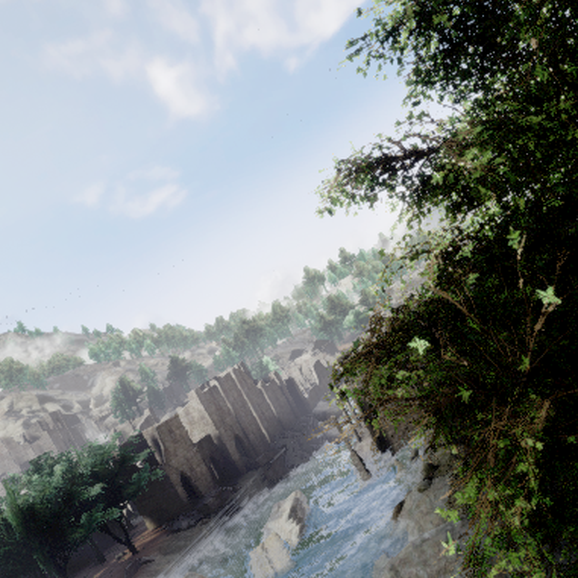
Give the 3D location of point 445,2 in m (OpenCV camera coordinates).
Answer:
(1.77, -3.16, 5.42)

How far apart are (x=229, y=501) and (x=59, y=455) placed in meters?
18.2

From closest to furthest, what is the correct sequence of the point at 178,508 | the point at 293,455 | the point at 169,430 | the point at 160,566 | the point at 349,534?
the point at 349,534
the point at 160,566
the point at 178,508
the point at 169,430
the point at 293,455

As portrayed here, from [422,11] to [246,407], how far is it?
69308mm

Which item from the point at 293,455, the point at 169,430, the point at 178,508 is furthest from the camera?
the point at 293,455

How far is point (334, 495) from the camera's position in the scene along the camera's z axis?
40834 millimetres

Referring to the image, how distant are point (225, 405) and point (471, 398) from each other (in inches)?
2603

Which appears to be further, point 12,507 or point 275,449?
point 275,449

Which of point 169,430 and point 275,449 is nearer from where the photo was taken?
point 169,430

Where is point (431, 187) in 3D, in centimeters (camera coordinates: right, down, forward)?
(191, -131, 630)

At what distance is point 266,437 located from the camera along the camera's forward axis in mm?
71417

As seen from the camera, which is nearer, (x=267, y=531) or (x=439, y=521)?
(x=439, y=521)

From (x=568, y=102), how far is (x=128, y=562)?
53243 millimetres

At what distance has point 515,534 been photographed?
2818mm

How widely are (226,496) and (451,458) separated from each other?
3400cm

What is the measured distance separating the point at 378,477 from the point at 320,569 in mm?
10827

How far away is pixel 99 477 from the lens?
158 ft

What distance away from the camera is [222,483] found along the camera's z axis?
62252 mm

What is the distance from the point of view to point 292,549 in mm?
34523

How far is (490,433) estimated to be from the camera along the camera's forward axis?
135 inches

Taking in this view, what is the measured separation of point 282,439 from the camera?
72.0 m

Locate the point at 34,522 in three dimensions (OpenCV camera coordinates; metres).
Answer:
(-19.13, 18.06, 38.80)

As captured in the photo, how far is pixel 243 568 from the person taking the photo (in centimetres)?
3465
